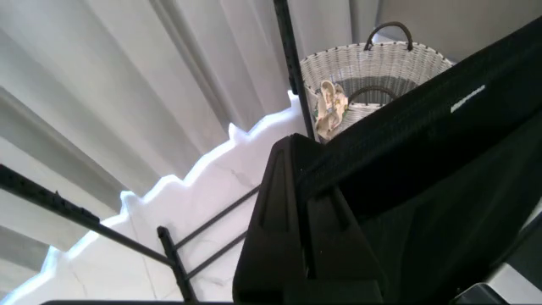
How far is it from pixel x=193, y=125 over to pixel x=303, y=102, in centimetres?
57.4 cm
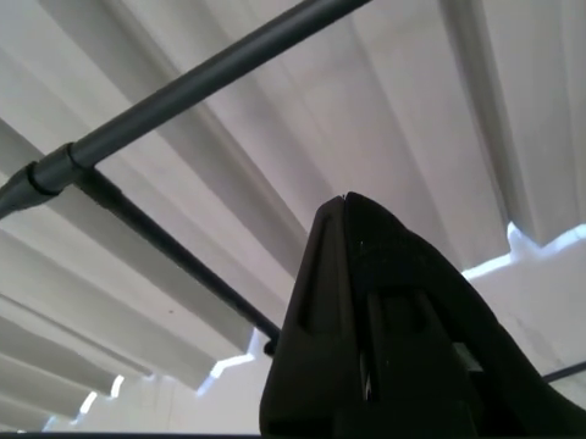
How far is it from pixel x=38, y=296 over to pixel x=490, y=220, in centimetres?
126.7 cm
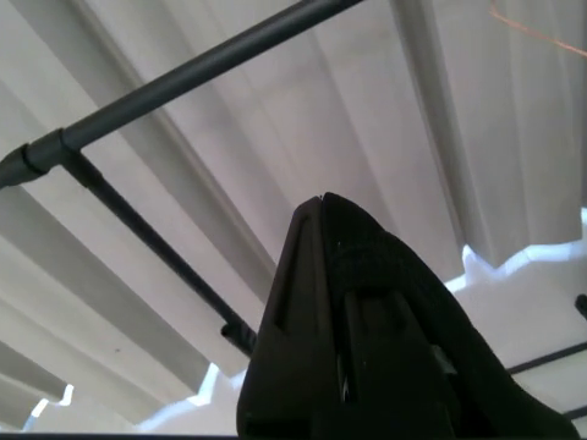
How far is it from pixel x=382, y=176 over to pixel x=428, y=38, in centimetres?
34.0 cm
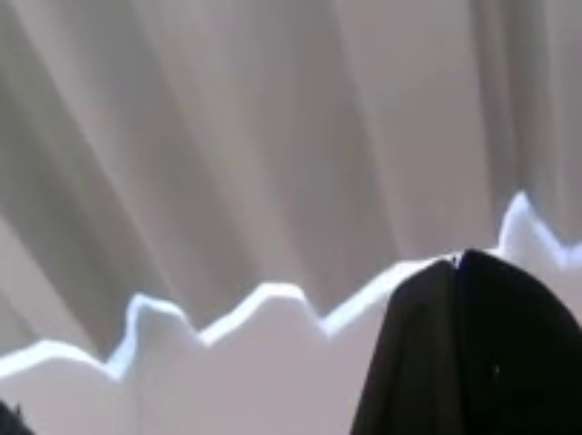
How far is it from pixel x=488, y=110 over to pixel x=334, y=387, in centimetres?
47.0 cm
